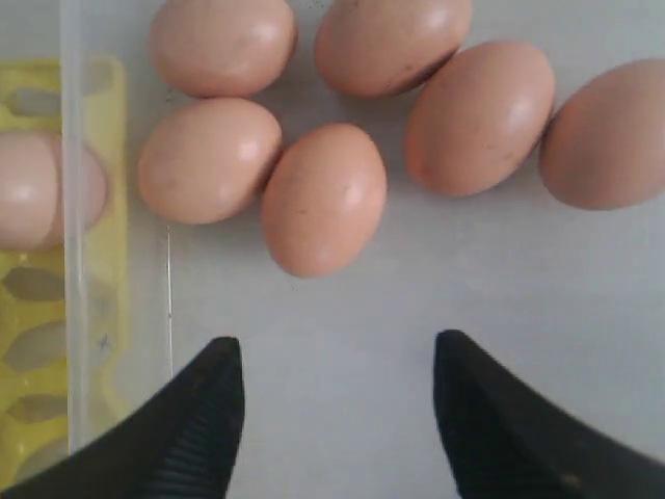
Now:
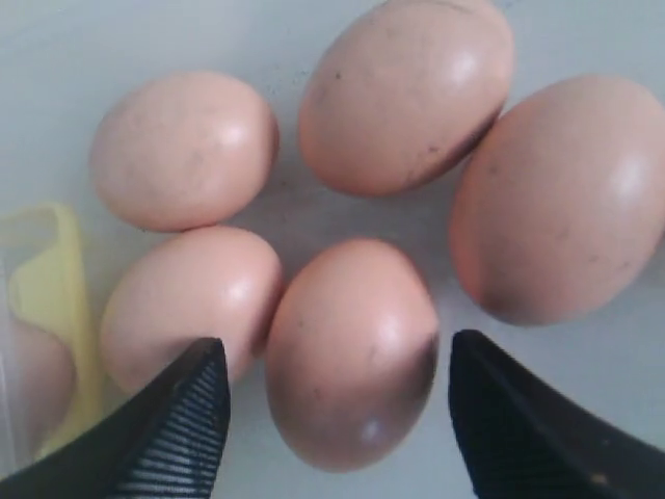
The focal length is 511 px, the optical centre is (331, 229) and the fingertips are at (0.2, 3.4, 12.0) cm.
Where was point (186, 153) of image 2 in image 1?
[236, 35]
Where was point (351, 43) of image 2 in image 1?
out of view
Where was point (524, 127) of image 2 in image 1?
[468, 63]
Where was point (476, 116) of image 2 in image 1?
[440, 51]
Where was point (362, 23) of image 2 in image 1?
out of view
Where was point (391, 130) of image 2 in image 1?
[384, 48]
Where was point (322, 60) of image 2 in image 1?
out of view
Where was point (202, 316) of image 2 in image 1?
[223, 160]
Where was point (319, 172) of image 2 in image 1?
[325, 71]
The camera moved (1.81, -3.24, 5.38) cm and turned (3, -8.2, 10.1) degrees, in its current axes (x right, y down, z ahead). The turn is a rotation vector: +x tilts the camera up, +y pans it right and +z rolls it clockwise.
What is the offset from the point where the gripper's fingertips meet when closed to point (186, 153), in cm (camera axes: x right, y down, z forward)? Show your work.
Match in image 1: (236, 35)
Lens distortion: small
Corrected for the turn = (236, 35) rotated by (-3, 8.2, -10.1) degrees = (282, 81)
Shift in x = 282 - 186 = 96 px
Pixels from centre = 282 - 331 = -49 px
Depth = (focal length * move right - pixels from centre * move ahead) / shift = (511 * 1.81 - (-49) * 5.38) / 96 = (924.91 - (-263.62)) / 96 = 1188.53 / 96 = 12.4 cm
Right of the camera = (x - centre x) * depth / focal length = (186 - 331) * 12.4 / 511 = -3.5 cm
Down from the camera = (y - centre y) * depth / focal length = (153 - 229) * 12.4 / 511 = -1.8 cm
Offset = (right, down, depth) - fingertips = (-3.5, -1.8, 12.4) - (0.2, 3.4, 12.0) = (-3.7, -5.2, 0.4) cm
Would closing now pinch that exact spot? no
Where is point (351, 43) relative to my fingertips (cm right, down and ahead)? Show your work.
Match in image 1: out of view, so can't triangulate
Depth ~ 11.7 cm
Right of the camera = (x - centre x) * depth / focal length = (351 - 331) * 11.7 / 511 = 0.5 cm
Down from the camera = (y - centre y) * depth / focal length = (43 - 229) * 11.7 / 511 = -4.3 cm
Offset = (right, down, depth) - fingertips = (0.5, -4.3, 11.7) - (0.2, 3.4, 12.0) = (0.3, -7.7, -0.3) cm
Would closing now pinch that exact spot? no
